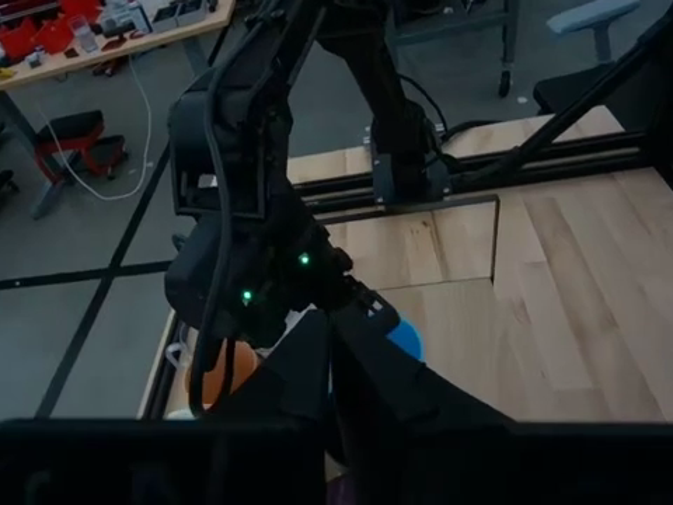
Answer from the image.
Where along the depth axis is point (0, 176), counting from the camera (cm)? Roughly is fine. Its depth is about 283 cm.
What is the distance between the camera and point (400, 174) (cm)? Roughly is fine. Roughly 75 cm.
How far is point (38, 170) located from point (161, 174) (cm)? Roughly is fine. Roughly 112 cm in a straight line.
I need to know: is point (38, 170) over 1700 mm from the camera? Yep.
